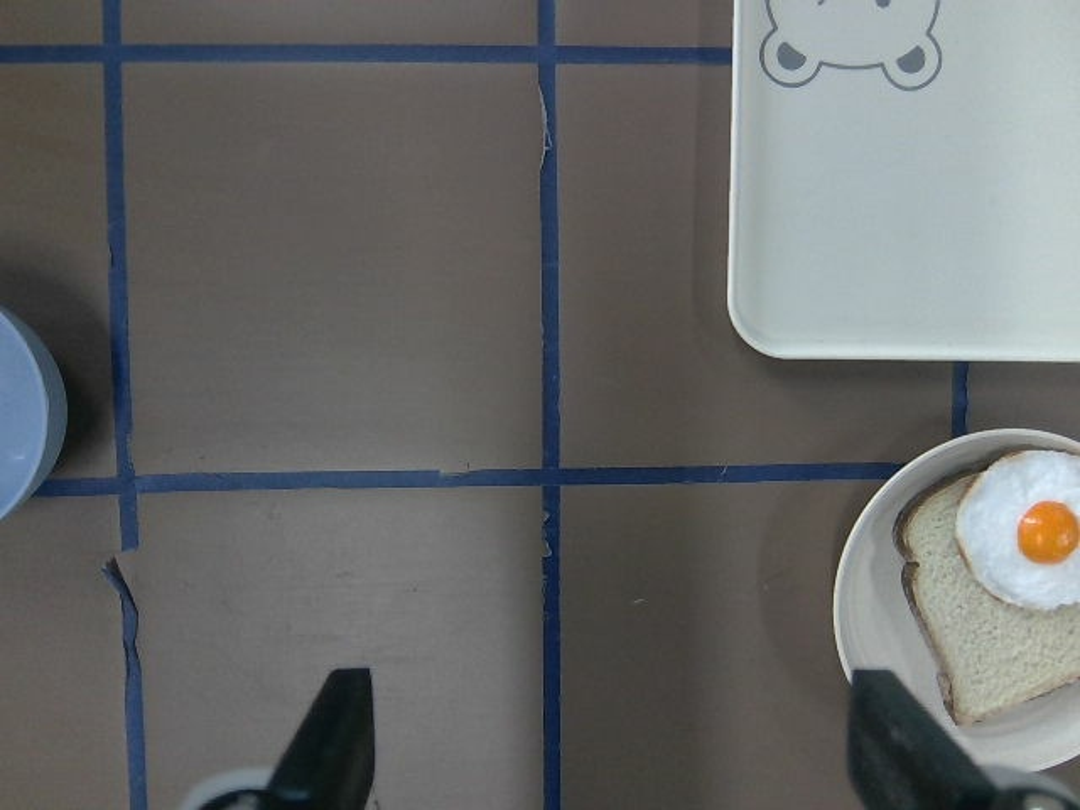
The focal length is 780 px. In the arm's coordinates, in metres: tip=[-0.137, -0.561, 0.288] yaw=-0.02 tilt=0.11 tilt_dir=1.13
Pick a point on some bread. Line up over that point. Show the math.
Bread: pixel (1003, 653)
Where the gripper would land: (547, 503)
Offset right in the image ≈ 0.260 m
Offset up in the image ≈ -0.090 m
Image right, in the arm's axes = (cos(yaw), sin(yaw)) = (cos(-0.02), sin(-0.02)) = (1.000, -0.020)
Image up, in the arm's axes = (-sin(yaw), cos(yaw)) = (0.020, 1.000)
Move = offset right × image right + offset up × image up = 0.260 × (1.000, -0.020) + (-0.090) × (0.020, 1.000) = (0.258, -0.095) m
Goal = tip + move = (-0.137, -0.561) + (0.258, -0.095) = (0.121, -0.656) m
Distance to move = √(0.258² + (-0.095)²) = 0.275 m
Already lined up (within 0.02 m)? 0.275 ≥ 0.02, so no
